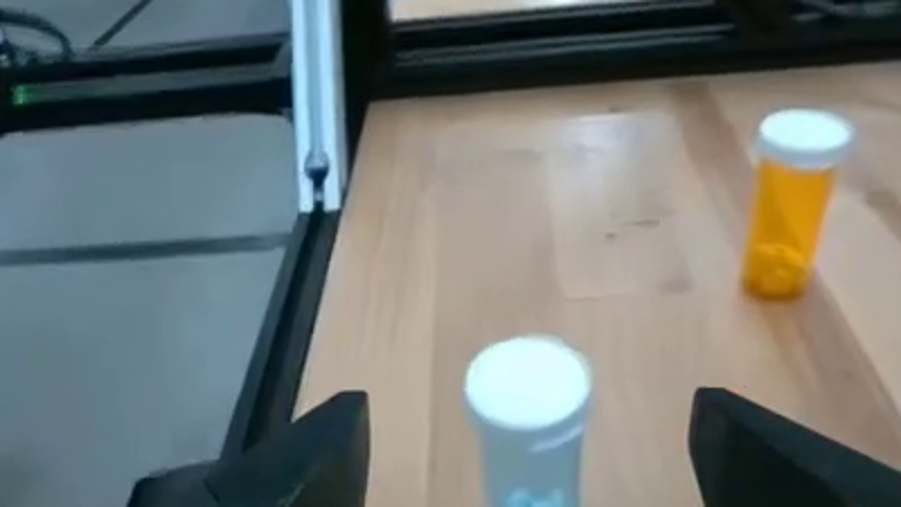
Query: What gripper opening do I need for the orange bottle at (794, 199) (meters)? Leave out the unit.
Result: 0.023
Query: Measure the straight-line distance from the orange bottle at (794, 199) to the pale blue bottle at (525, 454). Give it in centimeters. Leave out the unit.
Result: 13.4
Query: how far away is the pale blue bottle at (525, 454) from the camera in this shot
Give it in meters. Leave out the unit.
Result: 0.152
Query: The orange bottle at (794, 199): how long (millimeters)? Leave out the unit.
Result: 65
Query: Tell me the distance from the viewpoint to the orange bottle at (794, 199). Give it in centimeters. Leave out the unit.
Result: 22.8
